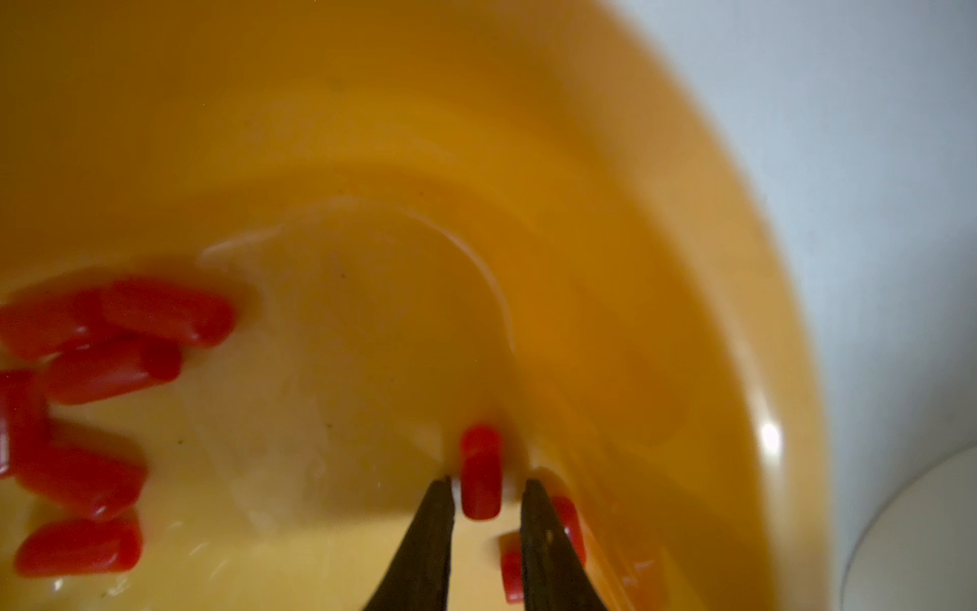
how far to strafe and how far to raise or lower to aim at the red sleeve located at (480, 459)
Before approaching the red sleeve located at (480, 459), the arm must first move 0.1 inches to the left and 0.5 inches up.
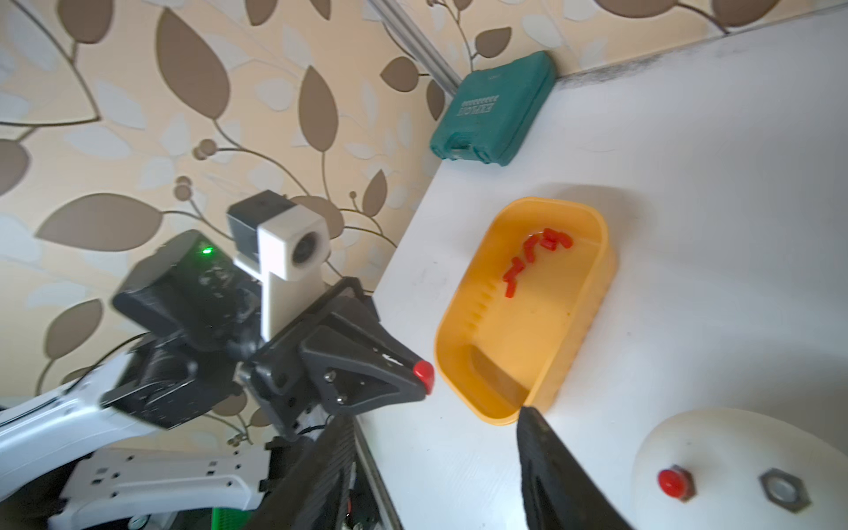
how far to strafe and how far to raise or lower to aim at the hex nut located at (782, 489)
Before approaching the hex nut located at (782, 489), the arm must first move 6.4 inches to the right and 2.5 inches down.
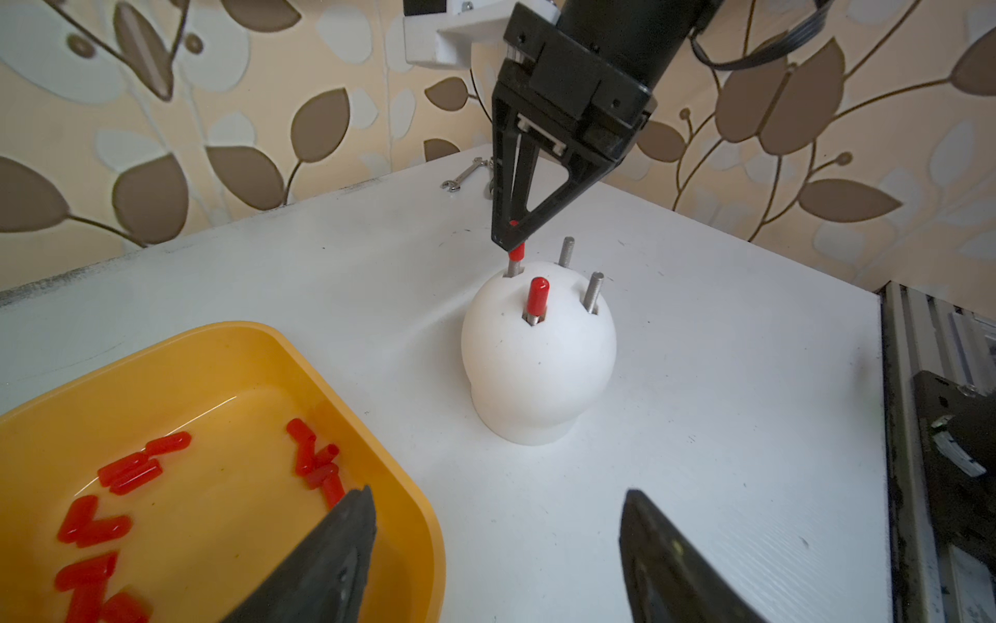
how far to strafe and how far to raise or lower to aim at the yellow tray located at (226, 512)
Before approaching the yellow tray located at (226, 512), the arm must first move 6.8 inches to the left and 4.7 inches down.
